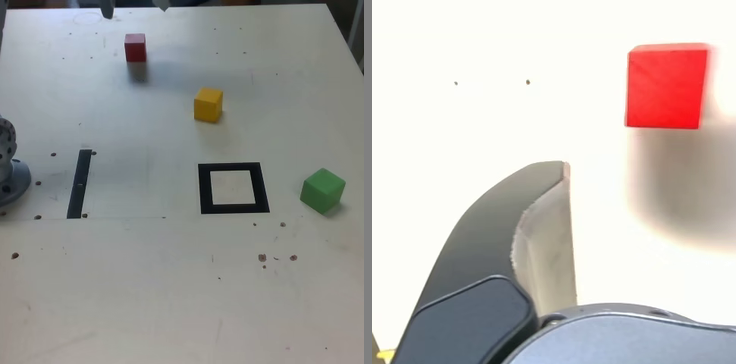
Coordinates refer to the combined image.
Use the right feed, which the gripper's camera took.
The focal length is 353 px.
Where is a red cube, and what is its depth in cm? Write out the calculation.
Pixel: (667, 86)
Edges: (627, 84), (706, 87)
Span in pixels = √((706 - 627)² + (87 - 84)²) = 79 px
True span ≈ 4.0 cm
Distance = focal length · true span / span in pixels = 353 · 4.0 / 79 = 17.9 cm
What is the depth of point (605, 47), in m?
0.22
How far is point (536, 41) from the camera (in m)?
0.23
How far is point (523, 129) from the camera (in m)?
0.27
